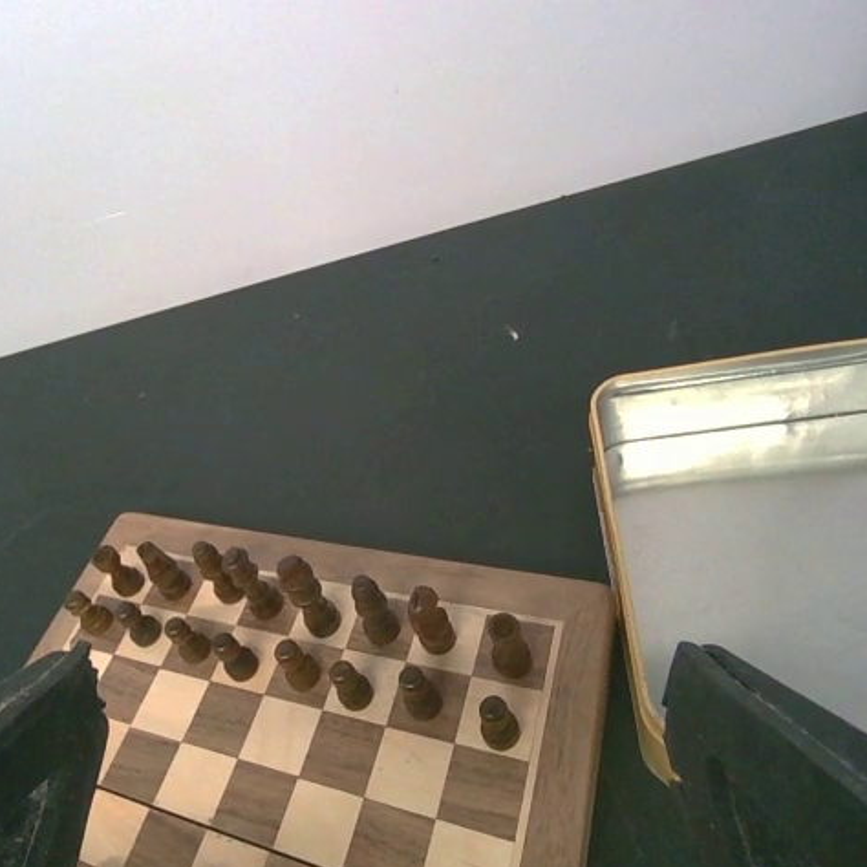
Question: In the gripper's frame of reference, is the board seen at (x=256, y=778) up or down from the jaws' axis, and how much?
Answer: Down by 19.1 cm.

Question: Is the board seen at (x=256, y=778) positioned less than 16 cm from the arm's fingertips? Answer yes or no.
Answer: No.

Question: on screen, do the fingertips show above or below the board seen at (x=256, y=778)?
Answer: Above.

